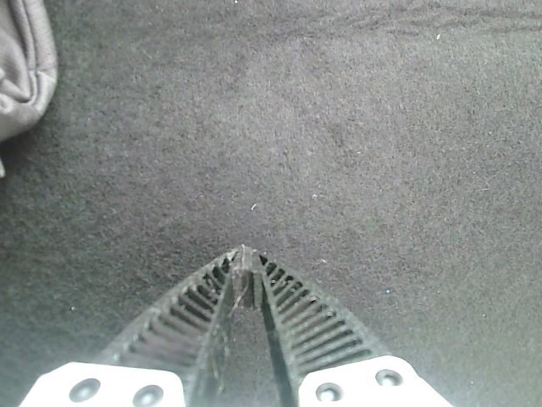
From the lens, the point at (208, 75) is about 18 centimetres away.
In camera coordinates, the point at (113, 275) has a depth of 15 centimetres.
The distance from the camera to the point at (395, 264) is 18 centimetres.
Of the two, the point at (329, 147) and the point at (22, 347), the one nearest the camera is the point at (22, 347).
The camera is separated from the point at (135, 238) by 16 centimetres.
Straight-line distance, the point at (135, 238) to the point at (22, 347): 6 centimetres.
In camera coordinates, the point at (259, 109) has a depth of 18 centimetres.
